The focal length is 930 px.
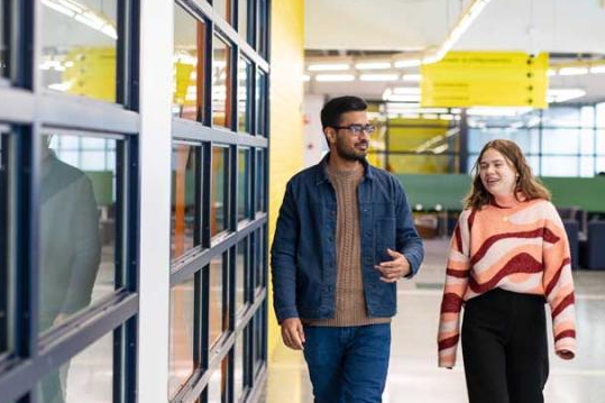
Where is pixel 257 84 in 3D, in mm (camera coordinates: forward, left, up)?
(6706, 322, 839)

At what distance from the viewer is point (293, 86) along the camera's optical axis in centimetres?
954

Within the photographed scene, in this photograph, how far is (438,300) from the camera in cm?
1156

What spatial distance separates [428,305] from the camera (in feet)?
36.2

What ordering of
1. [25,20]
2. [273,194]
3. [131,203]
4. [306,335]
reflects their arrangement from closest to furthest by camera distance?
[25,20] < [131,203] < [306,335] < [273,194]

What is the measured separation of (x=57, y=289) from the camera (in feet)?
11.1

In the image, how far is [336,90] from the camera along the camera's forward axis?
898 inches

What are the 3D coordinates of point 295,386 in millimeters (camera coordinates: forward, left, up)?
(6747, 49, -1353)

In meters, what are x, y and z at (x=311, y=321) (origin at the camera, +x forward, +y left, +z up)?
(3.66, -0.04, -0.48)

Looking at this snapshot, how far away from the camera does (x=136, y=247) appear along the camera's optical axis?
279 cm

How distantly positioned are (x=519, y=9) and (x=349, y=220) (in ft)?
30.7

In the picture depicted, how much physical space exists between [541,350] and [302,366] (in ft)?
13.3

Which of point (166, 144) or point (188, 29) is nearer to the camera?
point (166, 144)

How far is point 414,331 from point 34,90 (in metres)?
7.60

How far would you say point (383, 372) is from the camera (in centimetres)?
368

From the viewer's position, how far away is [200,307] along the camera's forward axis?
4.16 meters

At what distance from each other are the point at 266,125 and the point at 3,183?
17.9ft

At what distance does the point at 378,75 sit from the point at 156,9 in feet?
40.6

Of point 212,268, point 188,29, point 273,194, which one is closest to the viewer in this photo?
point 212,268

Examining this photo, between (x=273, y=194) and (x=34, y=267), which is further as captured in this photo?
(x=273, y=194)

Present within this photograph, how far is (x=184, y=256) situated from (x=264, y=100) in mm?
3361

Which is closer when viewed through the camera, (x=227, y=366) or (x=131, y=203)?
(x=131, y=203)

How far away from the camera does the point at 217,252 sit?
14.6ft
